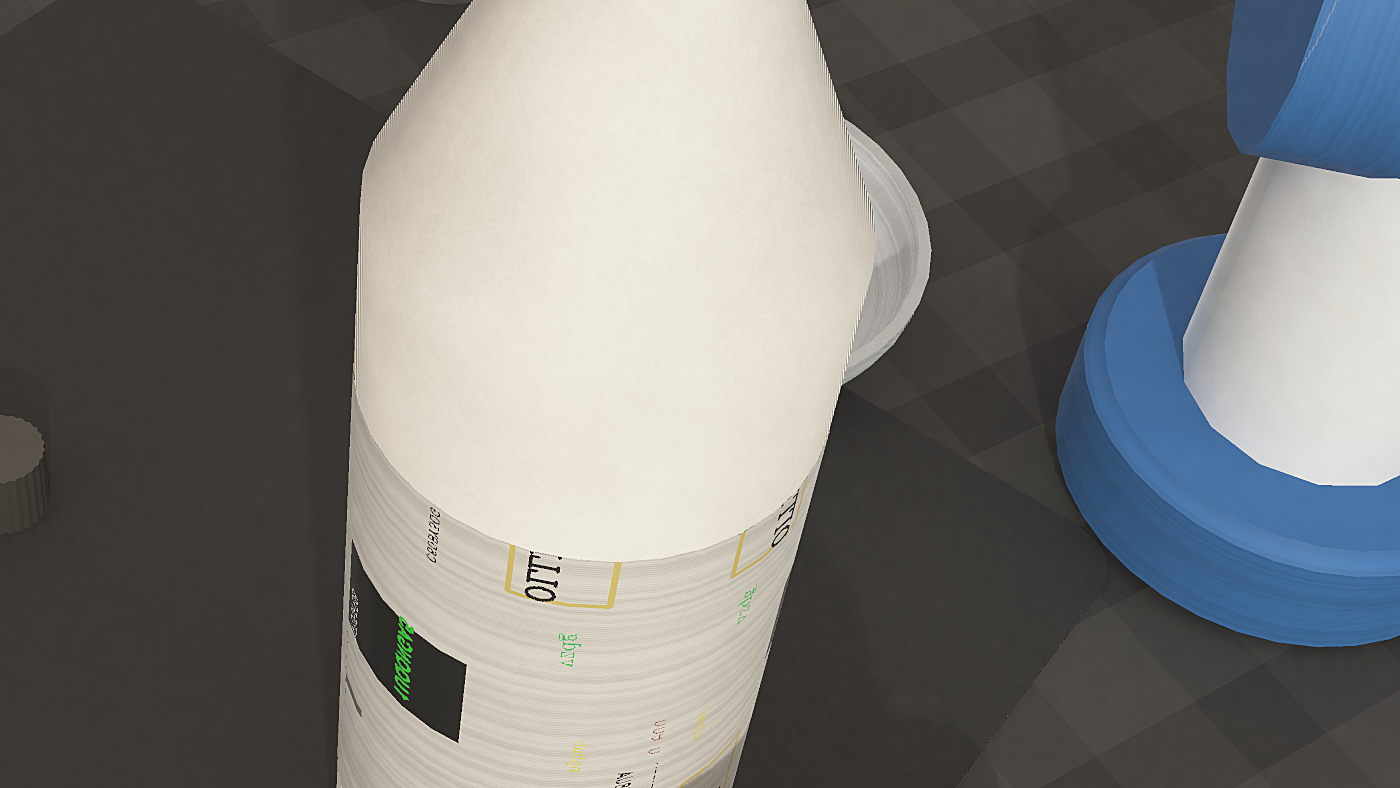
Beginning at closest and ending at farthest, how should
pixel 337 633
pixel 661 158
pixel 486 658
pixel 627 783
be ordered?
pixel 661 158, pixel 486 658, pixel 627 783, pixel 337 633

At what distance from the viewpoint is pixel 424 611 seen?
37.1 centimetres

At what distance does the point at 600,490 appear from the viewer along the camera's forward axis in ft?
1.103

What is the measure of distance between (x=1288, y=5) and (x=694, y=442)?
19.0 cm

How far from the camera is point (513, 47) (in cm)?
30.9

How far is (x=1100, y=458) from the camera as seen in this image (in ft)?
1.796

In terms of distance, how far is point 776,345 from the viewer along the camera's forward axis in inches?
12.86

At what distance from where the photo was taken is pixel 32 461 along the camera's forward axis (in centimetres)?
51.2

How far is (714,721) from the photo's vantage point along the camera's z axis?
0.400 metres

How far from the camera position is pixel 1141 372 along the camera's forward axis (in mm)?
551

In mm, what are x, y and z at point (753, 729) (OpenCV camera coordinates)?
(12, 73, 513)

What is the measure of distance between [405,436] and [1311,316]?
23.6cm

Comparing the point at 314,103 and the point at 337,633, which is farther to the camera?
the point at 314,103

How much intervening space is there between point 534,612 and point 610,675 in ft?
0.066

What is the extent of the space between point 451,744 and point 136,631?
0.140m

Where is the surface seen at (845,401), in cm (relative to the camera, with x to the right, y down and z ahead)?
(3.6, 0.2, 58.0)

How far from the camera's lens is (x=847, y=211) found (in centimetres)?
33.4

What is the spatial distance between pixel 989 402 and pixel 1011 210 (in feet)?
0.233

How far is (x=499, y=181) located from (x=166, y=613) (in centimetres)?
23.0

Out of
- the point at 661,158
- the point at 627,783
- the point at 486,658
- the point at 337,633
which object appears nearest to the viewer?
the point at 661,158

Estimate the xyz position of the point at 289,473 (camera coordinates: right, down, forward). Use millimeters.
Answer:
(-94, 18, 542)

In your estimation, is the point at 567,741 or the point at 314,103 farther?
the point at 314,103
